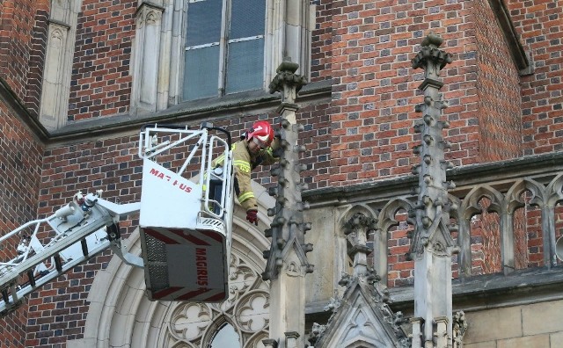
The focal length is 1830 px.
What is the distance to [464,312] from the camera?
1191cm

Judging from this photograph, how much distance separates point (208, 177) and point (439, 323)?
268 centimetres

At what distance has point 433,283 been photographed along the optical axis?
1138cm

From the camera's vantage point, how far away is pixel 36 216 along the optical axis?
17.8m

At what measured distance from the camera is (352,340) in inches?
456

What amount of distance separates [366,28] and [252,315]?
2798 mm

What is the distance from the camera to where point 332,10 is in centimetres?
1711

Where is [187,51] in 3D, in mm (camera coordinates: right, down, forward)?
(-940, -1231, 18359)

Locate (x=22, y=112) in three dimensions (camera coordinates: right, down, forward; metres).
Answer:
(-2.51, -0.59, 17.77)

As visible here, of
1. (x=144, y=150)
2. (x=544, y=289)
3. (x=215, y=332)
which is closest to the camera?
(x=544, y=289)

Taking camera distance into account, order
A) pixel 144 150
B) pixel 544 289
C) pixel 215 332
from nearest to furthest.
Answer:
pixel 544 289 < pixel 144 150 < pixel 215 332

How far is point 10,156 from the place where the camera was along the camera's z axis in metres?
17.5

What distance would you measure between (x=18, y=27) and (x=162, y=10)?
1459mm

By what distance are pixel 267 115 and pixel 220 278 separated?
13.9 ft

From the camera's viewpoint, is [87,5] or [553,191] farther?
[87,5]

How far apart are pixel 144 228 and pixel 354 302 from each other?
79.2 inches

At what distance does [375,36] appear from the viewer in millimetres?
16078

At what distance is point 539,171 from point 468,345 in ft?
4.31

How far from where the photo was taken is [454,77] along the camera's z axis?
1552 centimetres

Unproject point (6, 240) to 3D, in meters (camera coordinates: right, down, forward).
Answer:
(-2.57, 0.62, 17.11)

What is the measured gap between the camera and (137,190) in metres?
17.4

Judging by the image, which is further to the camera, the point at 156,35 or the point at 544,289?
the point at 156,35
